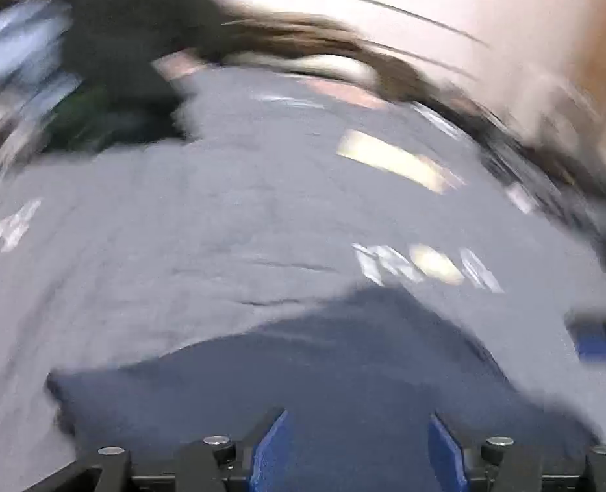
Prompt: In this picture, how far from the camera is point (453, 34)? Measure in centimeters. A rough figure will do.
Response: approximately 183 cm

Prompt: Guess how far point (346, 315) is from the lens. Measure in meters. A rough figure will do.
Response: approximately 0.40 m

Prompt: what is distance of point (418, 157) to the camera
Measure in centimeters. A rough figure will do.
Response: approximately 102 cm

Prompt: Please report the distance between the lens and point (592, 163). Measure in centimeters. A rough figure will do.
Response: approximately 93 cm

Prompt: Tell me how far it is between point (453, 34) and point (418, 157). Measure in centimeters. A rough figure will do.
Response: approximately 113 cm

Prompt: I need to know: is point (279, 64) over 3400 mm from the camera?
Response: no

